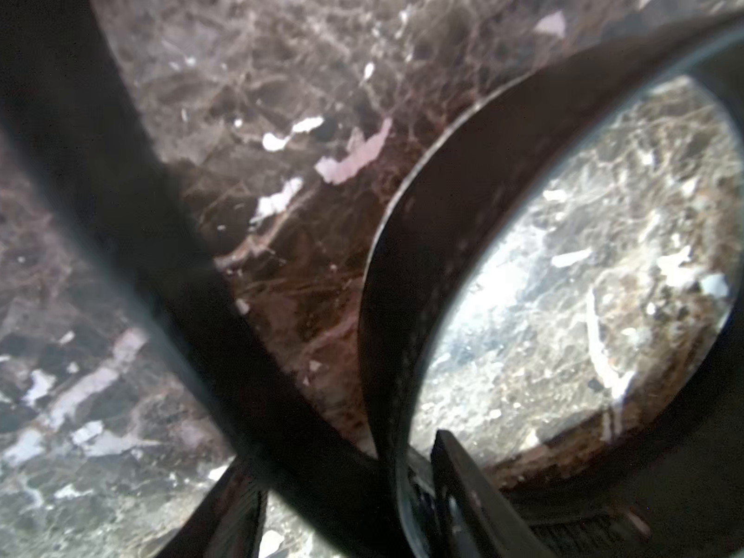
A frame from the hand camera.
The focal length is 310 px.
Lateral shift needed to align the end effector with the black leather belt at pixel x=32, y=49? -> 6.1cm left.
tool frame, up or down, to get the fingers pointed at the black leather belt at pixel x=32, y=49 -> Up.
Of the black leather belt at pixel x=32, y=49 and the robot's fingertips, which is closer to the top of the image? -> The black leather belt at pixel x=32, y=49.
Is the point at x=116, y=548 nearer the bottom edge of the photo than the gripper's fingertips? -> Yes.
